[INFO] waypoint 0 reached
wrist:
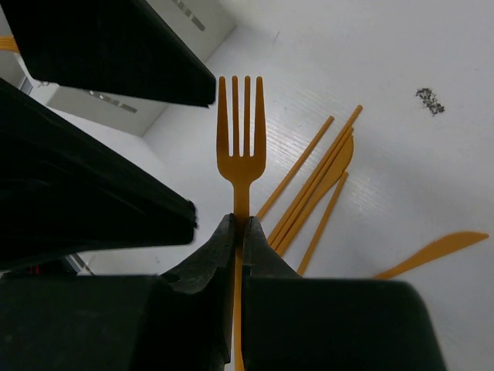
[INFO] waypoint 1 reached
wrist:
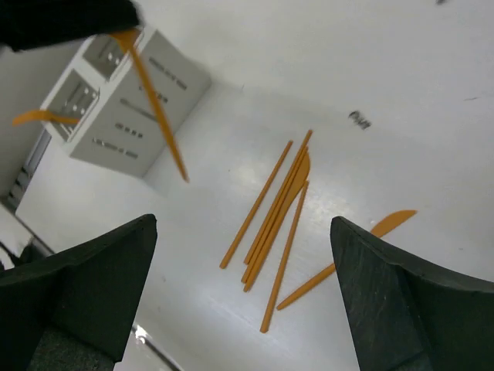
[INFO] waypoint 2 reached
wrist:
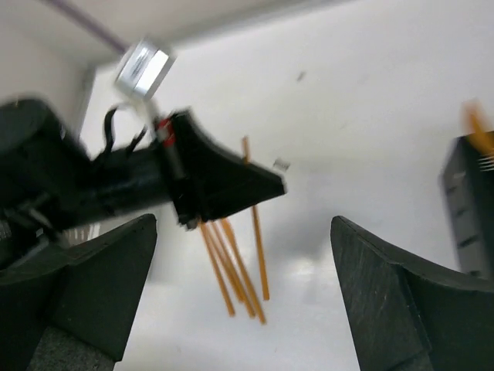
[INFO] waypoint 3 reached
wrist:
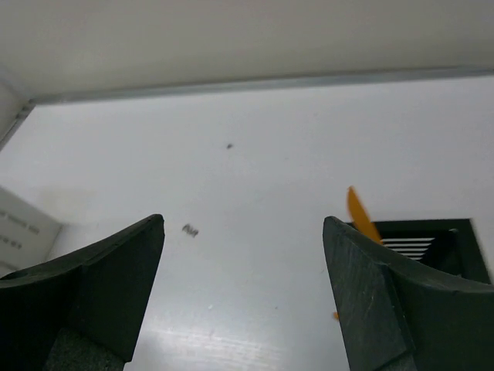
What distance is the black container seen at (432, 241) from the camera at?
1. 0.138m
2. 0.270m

2. 0.270m

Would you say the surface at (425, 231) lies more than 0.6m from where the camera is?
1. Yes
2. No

2. No

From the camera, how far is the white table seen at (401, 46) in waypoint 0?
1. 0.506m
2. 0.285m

2. 0.285m

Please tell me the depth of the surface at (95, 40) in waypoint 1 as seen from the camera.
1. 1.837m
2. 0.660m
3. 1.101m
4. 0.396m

4. 0.396m

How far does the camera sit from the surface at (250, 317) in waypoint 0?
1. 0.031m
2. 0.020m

1. 0.031m

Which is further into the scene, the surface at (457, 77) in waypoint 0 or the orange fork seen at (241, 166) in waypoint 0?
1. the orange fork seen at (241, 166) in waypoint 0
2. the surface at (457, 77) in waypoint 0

2. the surface at (457, 77) in waypoint 0

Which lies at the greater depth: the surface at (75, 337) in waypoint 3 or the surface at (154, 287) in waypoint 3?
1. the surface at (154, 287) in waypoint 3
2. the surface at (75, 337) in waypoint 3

1. the surface at (154, 287) in waypoint 3

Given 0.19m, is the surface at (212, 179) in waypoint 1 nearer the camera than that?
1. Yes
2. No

2. No

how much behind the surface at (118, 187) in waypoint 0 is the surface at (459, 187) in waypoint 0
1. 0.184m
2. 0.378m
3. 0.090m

1. 0.184m

